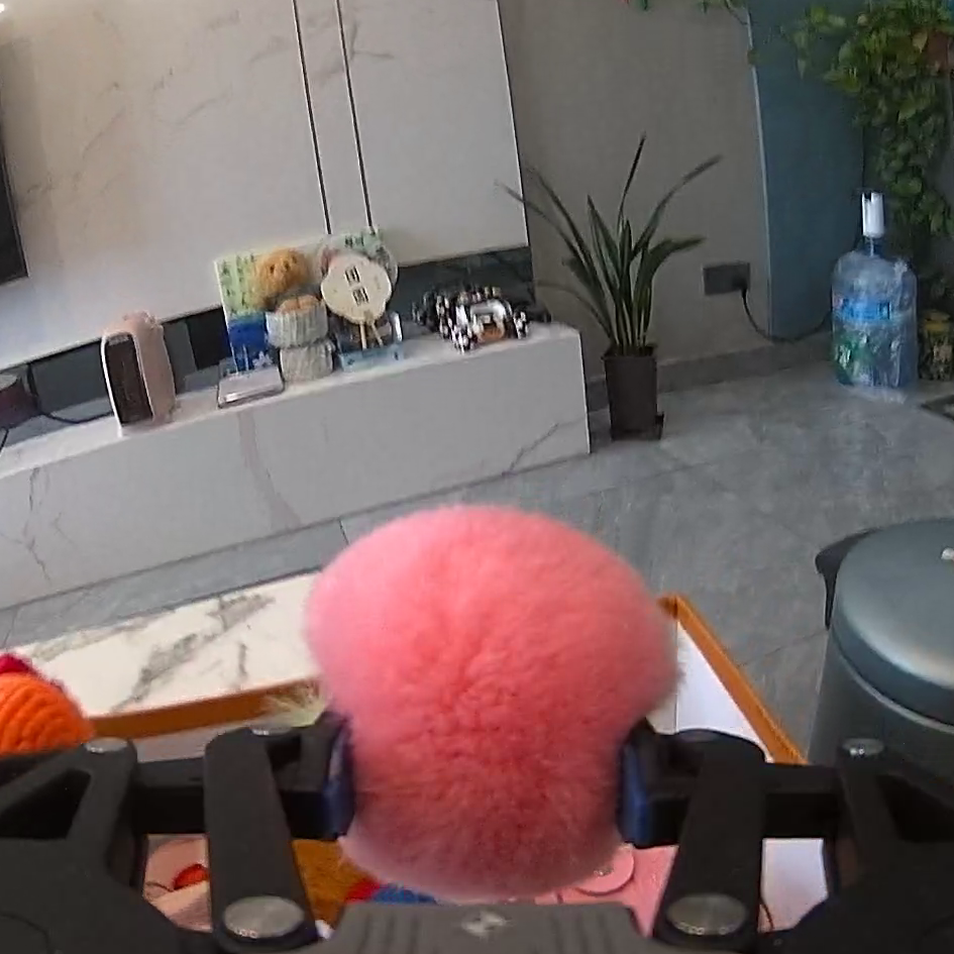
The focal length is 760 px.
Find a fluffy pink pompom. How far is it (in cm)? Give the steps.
Location: (492, 651)
Edge pixels: (350, 726), (674, 668)
Size in pixels = sqrt((674 - 350)^2 + (726 - 668)^2) = 329 px
Real size: about 5.0 cm
Depth = focal length * real size / size in pixels = 760 * 5.0 / 329 = 11.6 cm
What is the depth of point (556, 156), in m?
1.775
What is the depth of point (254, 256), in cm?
160.7
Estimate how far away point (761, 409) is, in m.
1.968
